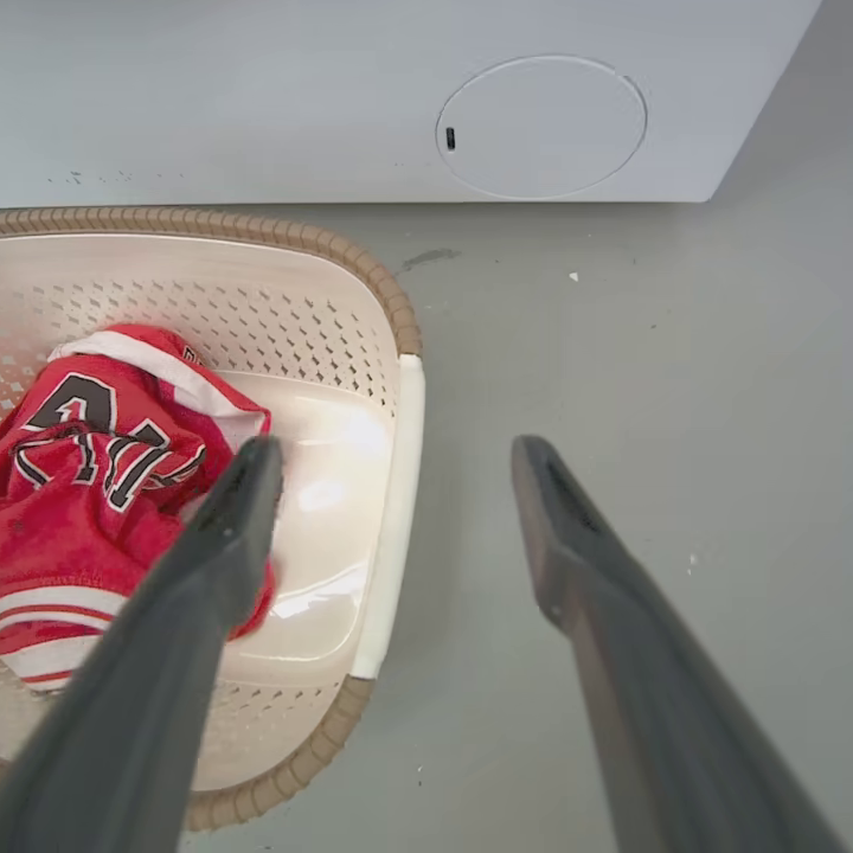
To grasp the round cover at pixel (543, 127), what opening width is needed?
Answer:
Approx. 11.7 cm.
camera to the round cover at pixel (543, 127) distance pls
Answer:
Approx. 33.6 cm.
